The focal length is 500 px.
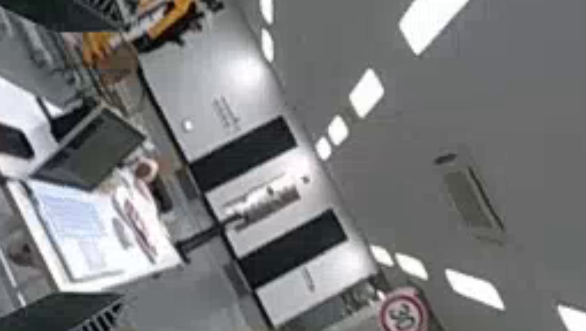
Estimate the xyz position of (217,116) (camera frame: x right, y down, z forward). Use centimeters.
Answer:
(-135.5, -88.7, 895.9)

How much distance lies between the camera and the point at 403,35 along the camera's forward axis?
3.899 meters

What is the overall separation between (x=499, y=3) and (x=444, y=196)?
2.475 m

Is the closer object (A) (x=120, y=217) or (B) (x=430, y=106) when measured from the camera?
(A) (x=120, y=217)

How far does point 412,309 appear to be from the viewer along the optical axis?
4754mm

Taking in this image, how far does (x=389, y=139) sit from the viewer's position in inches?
214.57

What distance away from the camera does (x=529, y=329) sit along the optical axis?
4.440 meters

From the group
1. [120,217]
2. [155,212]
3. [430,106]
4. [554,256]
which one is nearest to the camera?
[120,217]

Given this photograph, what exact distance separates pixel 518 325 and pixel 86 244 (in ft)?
14.817

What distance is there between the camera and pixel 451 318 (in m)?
6.707

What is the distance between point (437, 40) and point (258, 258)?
6.729m

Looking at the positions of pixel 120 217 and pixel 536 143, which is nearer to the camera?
pixel 120 217

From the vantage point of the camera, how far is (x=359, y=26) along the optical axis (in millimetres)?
4637

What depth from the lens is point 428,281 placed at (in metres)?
6.876

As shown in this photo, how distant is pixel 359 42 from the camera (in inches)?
190.37

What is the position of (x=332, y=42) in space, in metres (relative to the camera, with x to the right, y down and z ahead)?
(0.440, -1.386, 5.596)

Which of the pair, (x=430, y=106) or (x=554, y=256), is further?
(x=430, y=106)

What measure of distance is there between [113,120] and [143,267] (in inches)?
23.06

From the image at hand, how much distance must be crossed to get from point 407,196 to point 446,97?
7.525 feet

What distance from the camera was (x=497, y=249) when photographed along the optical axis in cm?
426.2

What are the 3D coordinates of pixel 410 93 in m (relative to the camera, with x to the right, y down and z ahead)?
(1.024, -0.634, 4.337)

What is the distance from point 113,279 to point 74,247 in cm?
18.4

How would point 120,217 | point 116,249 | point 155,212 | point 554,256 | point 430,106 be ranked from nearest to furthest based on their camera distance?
1. point 116,249
2. point 120,217
3. point 155,212
4. point 554,256
5. point 430,106
